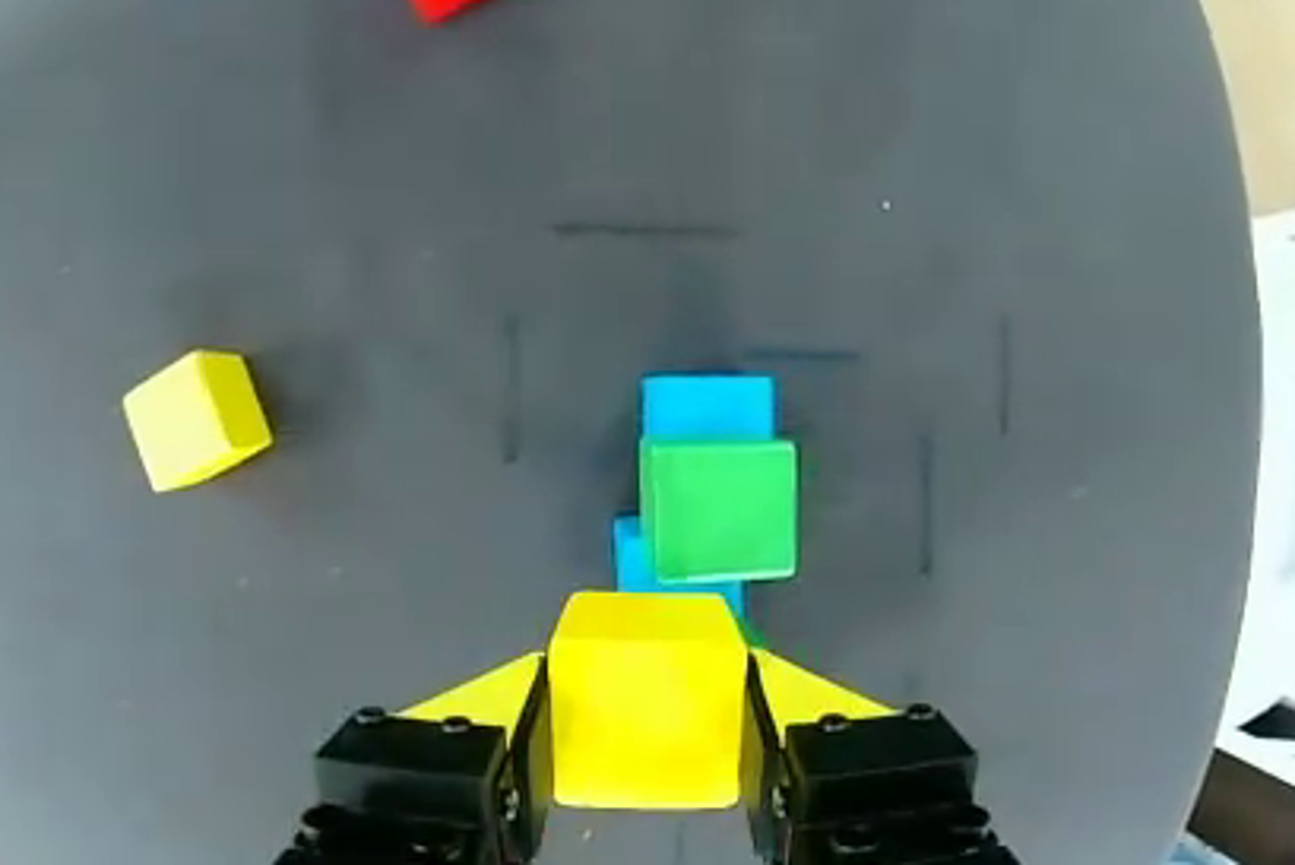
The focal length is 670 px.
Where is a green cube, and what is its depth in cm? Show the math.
Pixel: (717, 495)
Opposite edges: (641, 511), (796, 511)
Apparent span = 796 - 641 = 155 px
True span ≈ 3.2 cm
Distance = focal length · true span / apparent span = 670 · 3.2 / 155 = 13.8 cm
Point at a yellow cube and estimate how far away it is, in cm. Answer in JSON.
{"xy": [194, 416], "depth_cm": 14.5}
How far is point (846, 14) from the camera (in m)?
0.197
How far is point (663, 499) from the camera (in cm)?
13.4
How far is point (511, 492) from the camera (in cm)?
18.6
